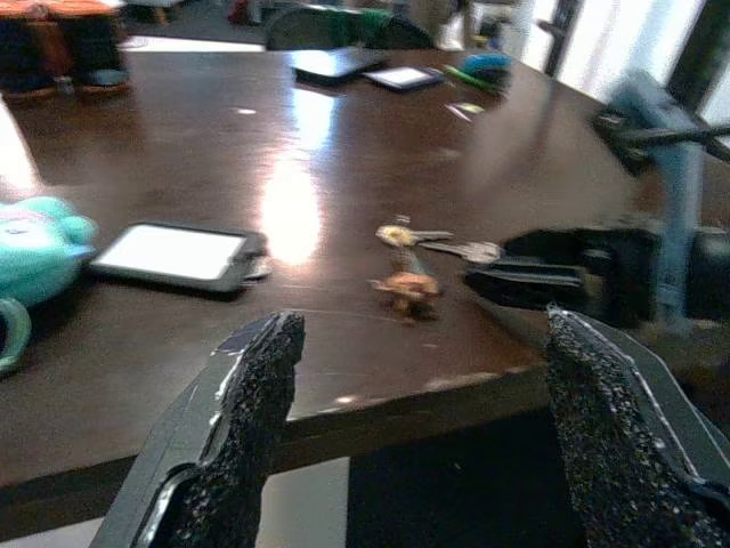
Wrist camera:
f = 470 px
Find any keys and give the pixel.
(428, 247)
